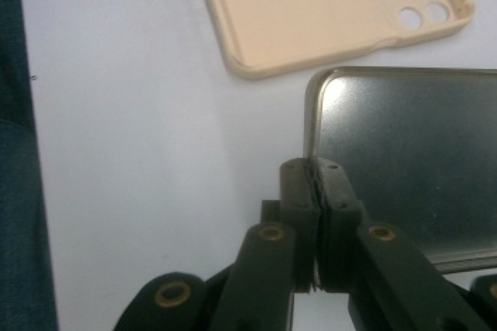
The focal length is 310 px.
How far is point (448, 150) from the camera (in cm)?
10.3
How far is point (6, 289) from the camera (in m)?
0.188
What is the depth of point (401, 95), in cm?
10.3
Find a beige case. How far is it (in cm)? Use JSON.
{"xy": [287, 31], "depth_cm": 19.5}
